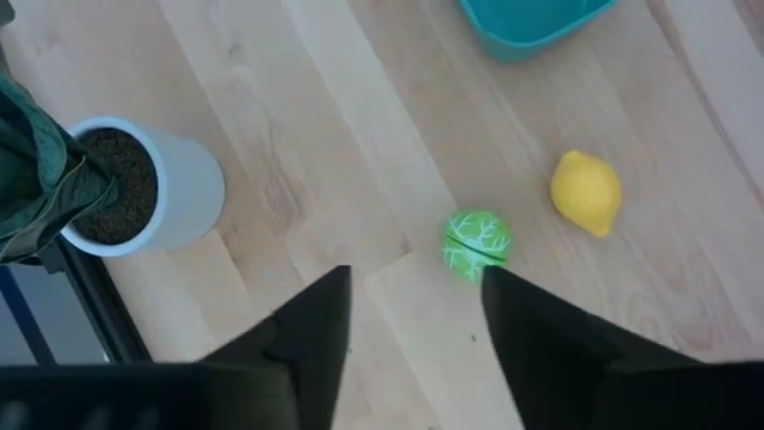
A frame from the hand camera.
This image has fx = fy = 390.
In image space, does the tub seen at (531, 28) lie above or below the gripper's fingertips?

Above.

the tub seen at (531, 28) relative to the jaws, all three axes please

Right by 0.10 m, up by 0.09 m, forward by 0.22 m.

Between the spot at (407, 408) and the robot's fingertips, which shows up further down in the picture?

The spot at (407, 408).

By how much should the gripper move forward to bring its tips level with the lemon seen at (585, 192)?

~0.15 m.

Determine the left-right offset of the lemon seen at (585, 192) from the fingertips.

Right by 0.12 m.

